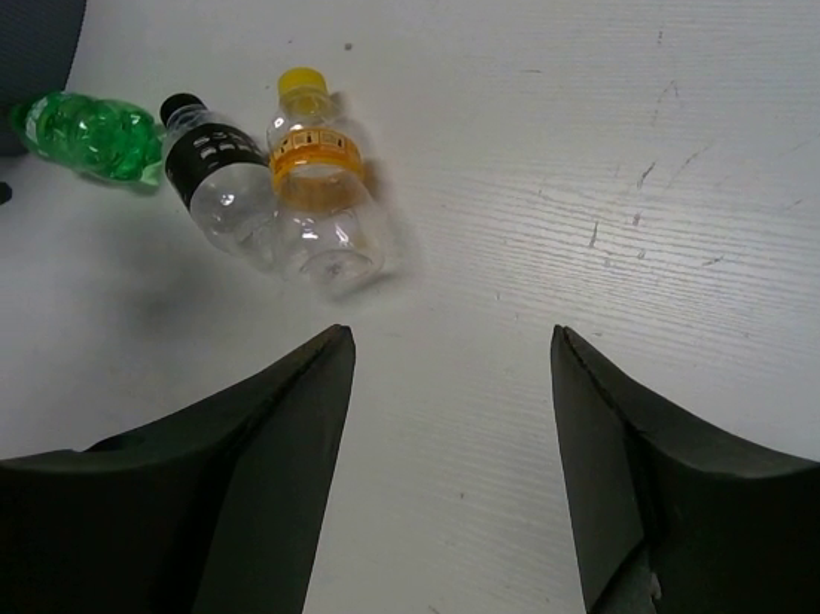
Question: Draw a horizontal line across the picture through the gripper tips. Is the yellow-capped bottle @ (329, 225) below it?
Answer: No.

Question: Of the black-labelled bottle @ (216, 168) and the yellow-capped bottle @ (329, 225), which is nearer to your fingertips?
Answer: Of the black-labelled bottle @ (216, 168) and the yellow-capped bottle @ (329, 225), the one closer to the gripper's fingertips is the yellow-capped bottle.

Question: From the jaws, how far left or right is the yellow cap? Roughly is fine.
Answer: Seen from the wrist camera, the yellow cap is offset from the fingertips by 11 centimeters left.

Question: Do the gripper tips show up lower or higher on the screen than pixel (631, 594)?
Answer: The gripper tips are higher in the photo.

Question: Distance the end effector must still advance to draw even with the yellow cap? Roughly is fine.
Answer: The gripper's remaining advance to be level with the yellow cap is 26 centimeters.

